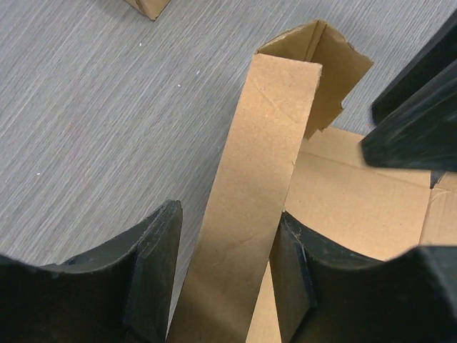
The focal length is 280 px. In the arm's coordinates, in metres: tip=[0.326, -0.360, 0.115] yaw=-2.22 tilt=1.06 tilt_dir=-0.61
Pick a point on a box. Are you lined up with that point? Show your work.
Box: pixel (216, 306)
Where the gripper would land, going straight down: (222, 207)
Offset right in the image ≈ 0.000 m
Offset up in the image ≈ -0.040 m
Image right, in the arm's axes = (cos(yaw), sin(yaw)) = (cos(-2.22), sin(-2.22)) = (-0.605, -0.797)
Image up, in the arm's axes = (-sin(yaw), cos(yaw)) = (0.797, -0.605)
Move = offset right × image right + offset up × image up = 0.000 × (-0.605, -0.797) + (-0.040) × (0.797, -0.605) = (-0.032, 0.024) m
Target = tip + move = (0.326, -0.360) + (-0.032, 0.024) = (0.294, -0.336) m
Length of the move = √((-0.032)² + 0.024²) = 0.040 m
Lined up (within 0.02 m)? 0.040 ≥ 0.02, so no
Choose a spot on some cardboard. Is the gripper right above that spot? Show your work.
Cardboard: pixel (148, 10)
Where the gripper would land, going straight down: (222, 207)
Offset right in the image ≈ -0.076 m
Offset up in the image ≈ 0.186 m
Image right, in the arm's axes = (cos(yaw), sin(yaw)) = (cos(-2.22), sin(-2.22)) = (-0.605, -0.797)
Image up, in the arm's axes = (-sin(yaw), cos(yaw)) = (0.797, -0.605)
Move = offset right × image right + offset up × image up = -0.076 × (-0.605, -0.797) + 0.186 × (0.797, -0.605) = (0.194, -0.052) m
Target = tip + move = (0.326, -0.360) + (0.194, -0.052) = (0.520, -0.412) m
Length of the move = √(0.194² + (-0.052)²) = 0.201 m
Lined up (within 0.02 m)? 0.201 ≥ 0.02, so no
